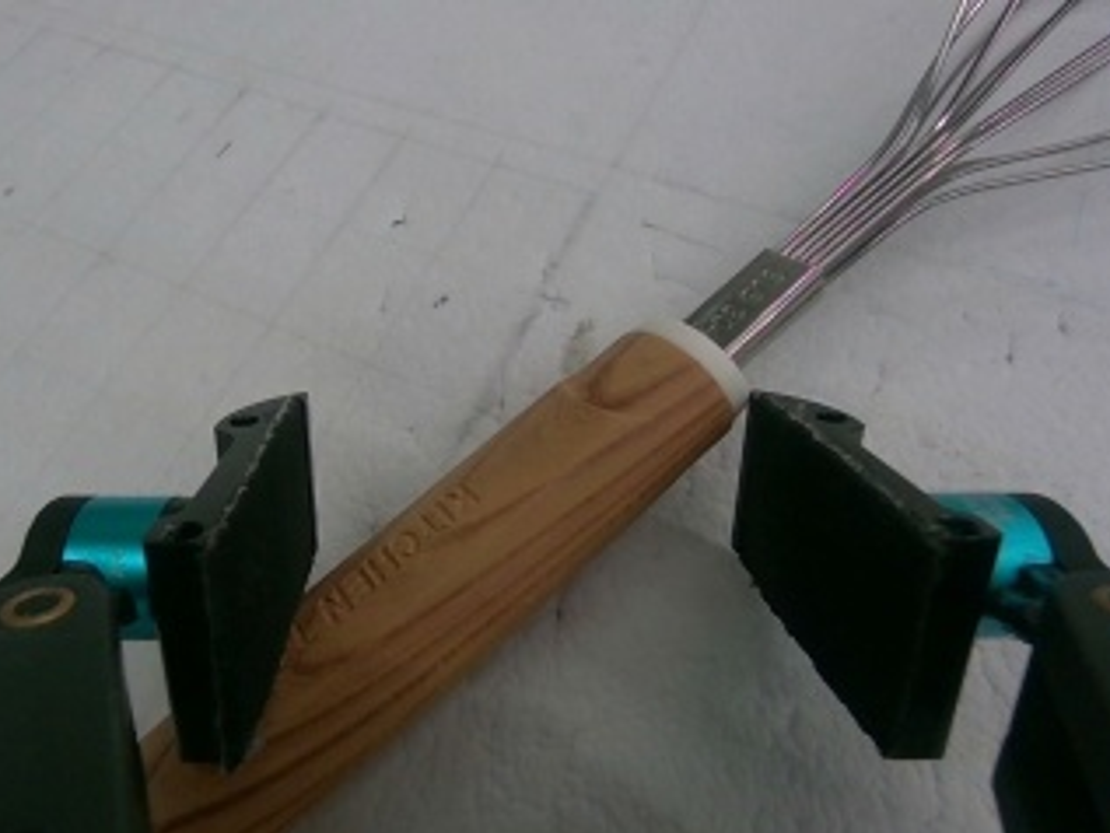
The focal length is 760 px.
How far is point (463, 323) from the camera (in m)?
0.12
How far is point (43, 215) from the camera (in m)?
0.15
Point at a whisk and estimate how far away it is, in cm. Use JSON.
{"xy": [919, 169], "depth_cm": 12.7}
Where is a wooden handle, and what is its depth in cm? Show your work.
Location: (407, 614)
Edges: (377, 537), (482, 659)
Size in pixels = sqrt((482 - 377)^2 + (659 - 537)^2) = 161 px
Real size: about 1.7 cm
Distance from the camera = focal length * real size / size in pixels = 760 * 1.7 / 161 = 8.0 cm
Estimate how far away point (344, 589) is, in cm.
8.2
